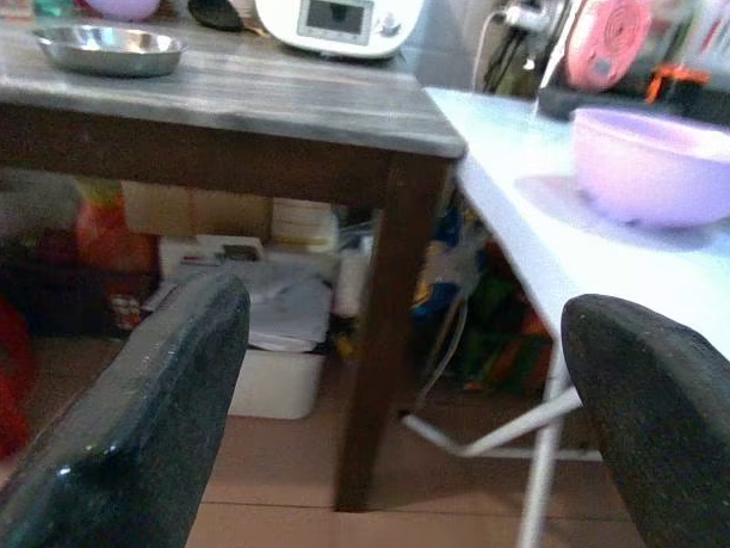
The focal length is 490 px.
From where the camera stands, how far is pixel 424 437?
3.442 ft

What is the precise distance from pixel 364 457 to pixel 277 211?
1.819 feet

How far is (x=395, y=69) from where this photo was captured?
2.637 ft

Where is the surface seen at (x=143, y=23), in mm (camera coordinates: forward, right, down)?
(882, -402, -456)

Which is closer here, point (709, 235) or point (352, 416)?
point (709, 235)

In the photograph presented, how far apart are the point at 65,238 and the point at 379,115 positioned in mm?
902

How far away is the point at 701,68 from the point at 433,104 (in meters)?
0.519

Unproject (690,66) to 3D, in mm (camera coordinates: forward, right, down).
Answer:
(788, 539, -344)

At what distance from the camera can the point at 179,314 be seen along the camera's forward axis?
77mm

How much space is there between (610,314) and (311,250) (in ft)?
3.425

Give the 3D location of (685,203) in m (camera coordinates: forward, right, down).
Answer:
(0.312, 0.210, -0.046)

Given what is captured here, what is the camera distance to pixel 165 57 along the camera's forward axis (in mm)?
520

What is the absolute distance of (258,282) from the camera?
0.992m

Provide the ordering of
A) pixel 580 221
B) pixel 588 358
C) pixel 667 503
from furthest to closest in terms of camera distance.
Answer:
pixel 580 221 → pixel 588 358 → pixel 667 503

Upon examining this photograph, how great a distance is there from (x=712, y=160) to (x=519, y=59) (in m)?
0.701

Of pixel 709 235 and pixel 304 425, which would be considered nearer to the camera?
pixel 709 235

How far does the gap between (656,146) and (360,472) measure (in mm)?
697

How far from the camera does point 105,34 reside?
1.891 feet

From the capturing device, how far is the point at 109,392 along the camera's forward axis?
0.062m

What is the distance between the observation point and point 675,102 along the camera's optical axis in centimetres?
71.6

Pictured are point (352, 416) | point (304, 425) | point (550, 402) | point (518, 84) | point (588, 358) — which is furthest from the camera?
point (304, 425)

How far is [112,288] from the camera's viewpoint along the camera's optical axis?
1.131m
